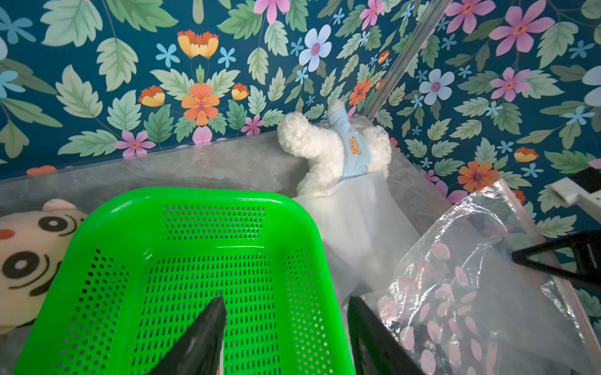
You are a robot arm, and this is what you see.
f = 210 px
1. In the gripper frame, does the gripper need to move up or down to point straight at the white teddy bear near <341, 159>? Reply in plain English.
Go down.
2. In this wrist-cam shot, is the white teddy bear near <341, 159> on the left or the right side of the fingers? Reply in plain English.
Right, I think.
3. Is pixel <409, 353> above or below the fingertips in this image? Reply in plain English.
In the image, pixel <409, 353> is below the fingertips.
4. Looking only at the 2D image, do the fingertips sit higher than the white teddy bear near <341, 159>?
No.
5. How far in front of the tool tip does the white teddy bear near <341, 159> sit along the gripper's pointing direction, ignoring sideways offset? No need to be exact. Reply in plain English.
0.36 metres or so.
